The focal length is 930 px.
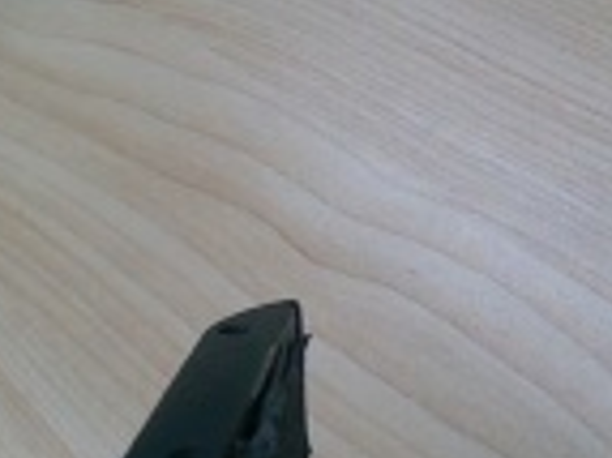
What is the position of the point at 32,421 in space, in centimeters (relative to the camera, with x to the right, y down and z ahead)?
(-6.2, 4.5, 22.1)

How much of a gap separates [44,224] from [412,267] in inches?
3.94

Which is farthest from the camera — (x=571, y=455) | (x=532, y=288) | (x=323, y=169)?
(x=323, y=169)

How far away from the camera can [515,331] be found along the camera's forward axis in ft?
0.65

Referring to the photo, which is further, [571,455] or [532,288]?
[532,288]

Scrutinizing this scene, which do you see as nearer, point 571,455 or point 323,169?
point 571,455

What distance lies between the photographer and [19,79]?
287 mm

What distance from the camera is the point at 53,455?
21.4 cm

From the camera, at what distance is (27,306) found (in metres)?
0.24

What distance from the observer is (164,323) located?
225mm

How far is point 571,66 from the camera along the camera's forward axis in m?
0.23

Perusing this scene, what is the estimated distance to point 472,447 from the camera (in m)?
0.19

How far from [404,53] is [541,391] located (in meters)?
0.10

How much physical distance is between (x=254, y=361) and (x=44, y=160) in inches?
7.51

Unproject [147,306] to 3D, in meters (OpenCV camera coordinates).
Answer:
(-0.037, 0.019, 0.230)

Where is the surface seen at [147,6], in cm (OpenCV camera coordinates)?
(-4.5, -6.5, 29.0)

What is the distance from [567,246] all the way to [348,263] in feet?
0.17

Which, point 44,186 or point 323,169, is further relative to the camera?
point 44,186

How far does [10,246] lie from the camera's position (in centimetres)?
25.2

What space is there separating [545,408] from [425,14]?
11.9cm

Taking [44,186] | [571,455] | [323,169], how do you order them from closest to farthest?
[571,455] < [323,169] < [44,186]

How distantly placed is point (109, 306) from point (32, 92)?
0.269ft

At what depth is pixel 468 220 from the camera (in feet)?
0.71
